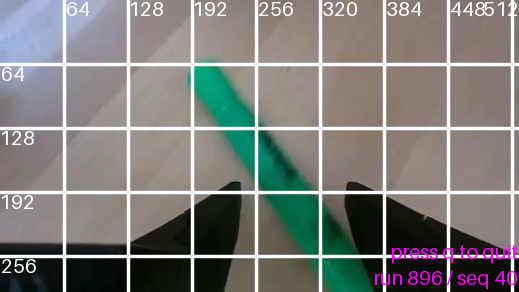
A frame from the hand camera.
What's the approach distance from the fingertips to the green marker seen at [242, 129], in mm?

roughly 13 millimeters

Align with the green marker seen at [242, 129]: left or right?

left

